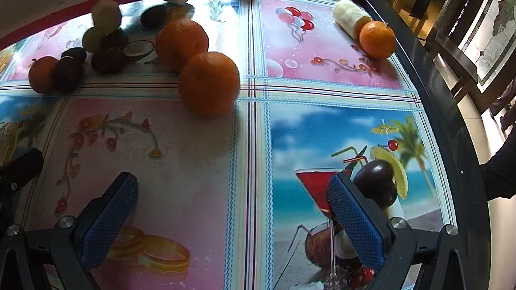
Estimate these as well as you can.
Which has more distance from the camera: the larger orange at column 209, row 84 or the big orange at column 377, row 40?
a: the larger orange
b: the big orange
Answer: b
How far is the larger orange at column 209, row 84 from the big orange at column 377, row 40?
a: 3 inches
b: 25 inches
c: 12 inches
d: 6 inches
Answer: d
I'm wondering whether the larger orange at column 209, row 84 is less wide than 3 inches.
a: No
b: Yes
Answer: b
